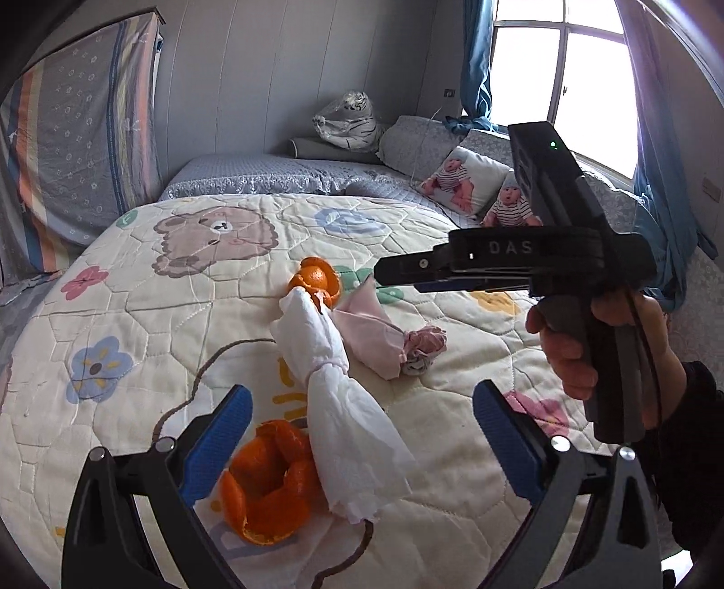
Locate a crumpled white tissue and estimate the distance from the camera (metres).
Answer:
(335, 390), 0.144 metres

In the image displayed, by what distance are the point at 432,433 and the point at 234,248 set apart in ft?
1.05

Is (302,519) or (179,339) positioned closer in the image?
(302,519)

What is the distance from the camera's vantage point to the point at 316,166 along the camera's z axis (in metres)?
1.62

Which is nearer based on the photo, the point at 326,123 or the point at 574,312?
the point at 574,312

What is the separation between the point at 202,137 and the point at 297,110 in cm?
79.4

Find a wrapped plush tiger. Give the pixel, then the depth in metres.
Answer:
(349, 120), 1.807 metres

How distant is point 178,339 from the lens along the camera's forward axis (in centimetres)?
20.5

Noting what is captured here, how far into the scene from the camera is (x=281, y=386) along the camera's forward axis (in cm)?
19.2

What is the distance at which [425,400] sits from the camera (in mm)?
200

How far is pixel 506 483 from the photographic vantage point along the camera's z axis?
0.470 feet

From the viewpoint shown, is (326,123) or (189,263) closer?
(189,263)

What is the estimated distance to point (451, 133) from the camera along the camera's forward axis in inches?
60.25

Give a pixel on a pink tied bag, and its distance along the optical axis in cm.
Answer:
(385,335), 21.5 cm

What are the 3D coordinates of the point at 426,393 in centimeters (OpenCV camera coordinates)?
(5.0, 6.7, 20.6)

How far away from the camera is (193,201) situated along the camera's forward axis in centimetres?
46.1

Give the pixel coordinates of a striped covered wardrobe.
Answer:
[68, 150]

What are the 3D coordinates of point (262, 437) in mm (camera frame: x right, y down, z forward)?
(-55, 71, 134)

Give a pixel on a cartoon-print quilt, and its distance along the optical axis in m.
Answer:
(136,317), 0.211 m

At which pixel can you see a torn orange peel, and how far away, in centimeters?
(267, 490), 11.3 centimeters

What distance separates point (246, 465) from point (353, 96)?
2244mm

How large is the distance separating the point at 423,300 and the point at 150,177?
6.293 ft

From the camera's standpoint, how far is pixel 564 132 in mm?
1187
